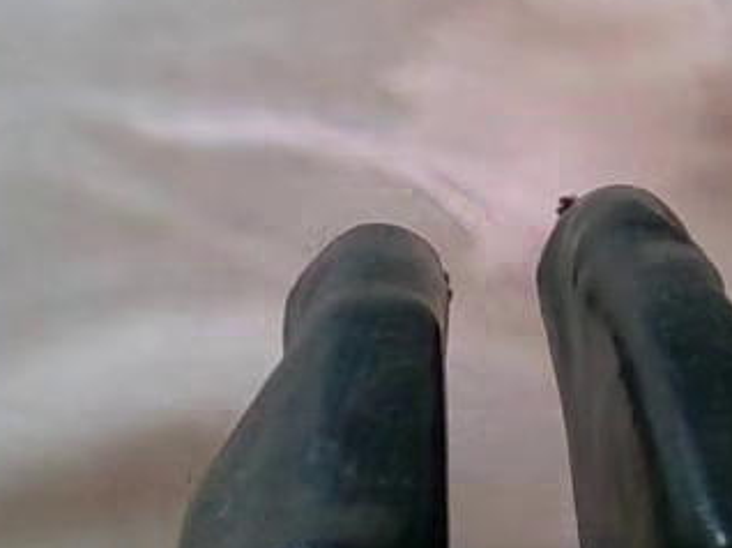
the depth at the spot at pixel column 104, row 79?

16cm

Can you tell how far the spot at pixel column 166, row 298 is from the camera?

16cm

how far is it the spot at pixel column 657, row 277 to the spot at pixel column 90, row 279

11cm

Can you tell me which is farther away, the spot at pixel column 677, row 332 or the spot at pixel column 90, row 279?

the spot at pixel column 90, row 279

